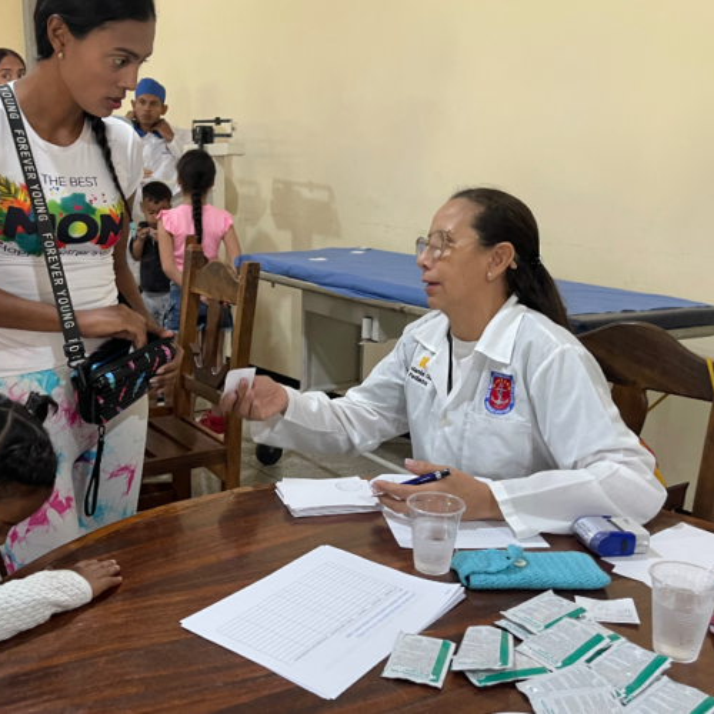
Using depth, how far is the blue bed mattress near <410, 287> from the green wallet pouch near <527, 570>? (in feet)
Answer:
5.0 ft
What's the camera depth reading for the blue bed mattress near <410, 287>? (in feet)
Answer:
8.8 ft
What depth does the camera see the green wallet pouch near <527, 570> at? (in feet)
Answer:
4.1 ft
